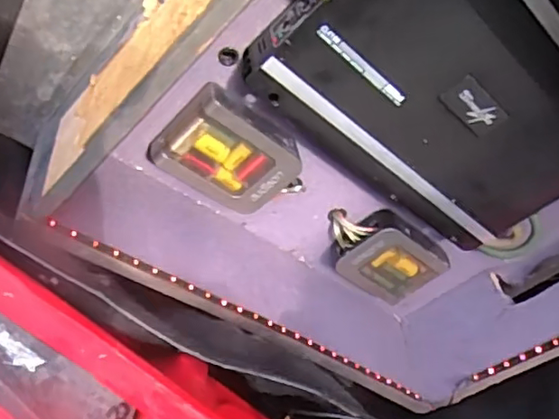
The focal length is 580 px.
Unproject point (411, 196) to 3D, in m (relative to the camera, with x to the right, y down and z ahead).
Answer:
(0.131, -0.013, 0.592)

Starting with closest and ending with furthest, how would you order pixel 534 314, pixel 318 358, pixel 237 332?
pixel 237 332 < pixel 318 358 < pixel 534 314

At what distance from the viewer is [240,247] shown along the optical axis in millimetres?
617

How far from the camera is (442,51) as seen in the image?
1.579 ft

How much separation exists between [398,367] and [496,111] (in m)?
0.37

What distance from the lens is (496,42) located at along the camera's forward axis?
47.6 centimetres

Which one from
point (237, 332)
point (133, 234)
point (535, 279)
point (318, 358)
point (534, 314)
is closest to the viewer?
point (237, 332)

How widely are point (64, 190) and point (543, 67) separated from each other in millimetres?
395

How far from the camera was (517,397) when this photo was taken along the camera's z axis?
704mm

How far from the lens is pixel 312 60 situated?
18.53 inches

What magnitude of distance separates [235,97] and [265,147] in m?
0.05

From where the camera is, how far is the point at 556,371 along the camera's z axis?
0.68m

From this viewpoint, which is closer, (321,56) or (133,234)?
(321,56)

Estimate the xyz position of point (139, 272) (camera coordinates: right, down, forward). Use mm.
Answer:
(-120, 54, 494)

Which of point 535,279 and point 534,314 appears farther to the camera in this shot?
point 535,279

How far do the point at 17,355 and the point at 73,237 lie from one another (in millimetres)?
112

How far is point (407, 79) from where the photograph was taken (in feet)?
1.63

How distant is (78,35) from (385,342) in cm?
53.9

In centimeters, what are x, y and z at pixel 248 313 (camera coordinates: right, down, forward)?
(-3.0, 10.1, 56.4)

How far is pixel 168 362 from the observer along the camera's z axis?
1.434 ft

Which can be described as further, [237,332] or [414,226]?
[414,226]

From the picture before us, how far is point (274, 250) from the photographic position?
0.66 metres

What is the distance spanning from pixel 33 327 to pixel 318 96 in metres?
0.28
